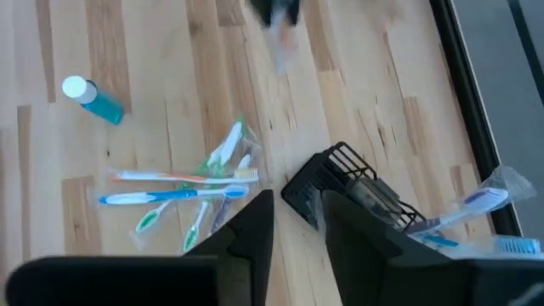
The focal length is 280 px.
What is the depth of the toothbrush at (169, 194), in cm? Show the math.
Real size: about 18.2 cm
Endpoints: (99, 199), (248, 190)
Apparent size = sqrt((248 - 99)^2 + (199 - 190)^2) = 149 px
Depth = focal length * real size / apparent size = 280 * 18.2 / 149 = 34.2 cm
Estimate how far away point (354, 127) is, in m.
0.407
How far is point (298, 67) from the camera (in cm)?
41.0
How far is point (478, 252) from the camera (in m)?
0.229
